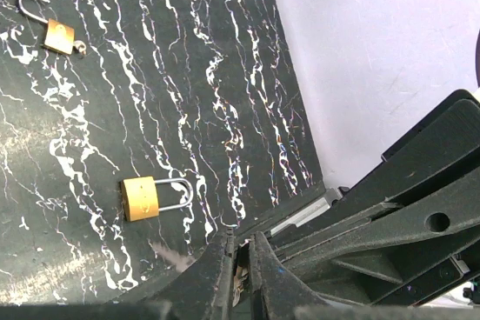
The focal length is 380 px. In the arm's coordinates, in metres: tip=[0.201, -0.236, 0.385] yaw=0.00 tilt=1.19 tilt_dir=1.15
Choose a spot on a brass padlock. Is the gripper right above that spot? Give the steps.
Brass padlock: at (142, 208)
Where the gripper would land: (0, 240)
Error right in the image ≈ 0.161 m
Error up in the image ≈ 0.046 m
Image right, in the arm's axes = (cos(yaw), sin(yaw)) = (cos(0.00), sin(0.00)) = (1.000, 0.000)
Image up, in the arm's axes = (-sin(yaw), cos(yaw)) = (0.000, 1.000)
Move = error right × image right + error up × image up = 0.161 × (1.000, 0.000) + 0.046 × (0.000, 1.000) = (0.161, 0.046) m
Goal = tip + move = (0.201, -0.236) + (0.161, 0.046) = (0.362, -0.190) m
Length of the move = √(0.161² + 0.046²) = 0.167 m
Lined up (within 0.02 m)? 0.167 ≥ 0.02, so no
